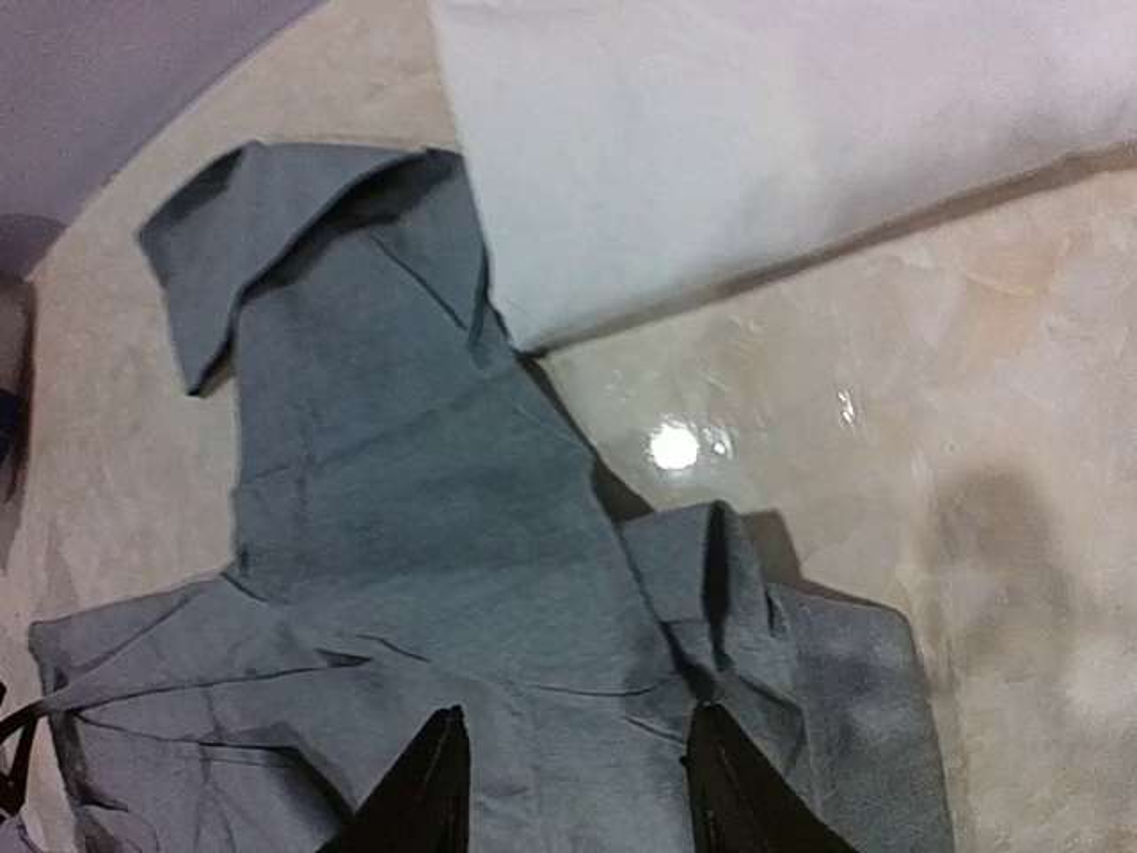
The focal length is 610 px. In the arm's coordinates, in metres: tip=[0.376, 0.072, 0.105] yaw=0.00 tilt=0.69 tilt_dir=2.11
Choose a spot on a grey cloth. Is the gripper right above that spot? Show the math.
Grey cloth: at (409, 534)
Going straight down, the gripper lands at: (660, 663)
Offset right in the picture ~ -0.098 m
Offset up in the picture ~ 0.032 m
Picture right, in the arm's axes = (cos(yaw), sin(yaw)) = (cos(0.00), sin(0.00)) = (1.000, 0.000)
Picture up, in the arm's axes = (-sin(yaw), cos(yaw)) = (0.000, 1.000)
Move = offset right * picture right + offset up * picture up = -0.098 * (1.000, 0.000) + 0.032 * (0.000, 1.000) = (-0.098, 0.032) m
Target = tip + move = (0.376, 0.072) + (-0.098, 0.032) = (0.278, 0.104) m
Distance to move = sqrt((-0.098)**2 + 0.032**2) = 0.103 m
Lined up (within 0.02 m)? 0.103 >= 0.02, so no
